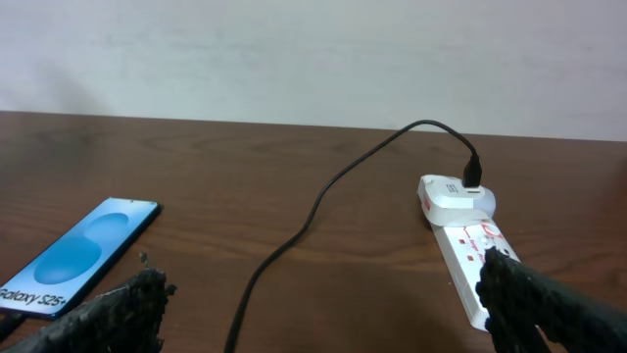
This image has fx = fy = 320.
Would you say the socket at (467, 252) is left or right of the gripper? To reach the socket at (467, 252), the hand has to go right.
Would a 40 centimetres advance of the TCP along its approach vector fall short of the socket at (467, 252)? no
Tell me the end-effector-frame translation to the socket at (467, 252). In the end effector's own frame, reaching the socket at (467, 252) takes a move of 14.8 centimetres to the right, 12.0 centimetres down and 17.3 centimetres forward.
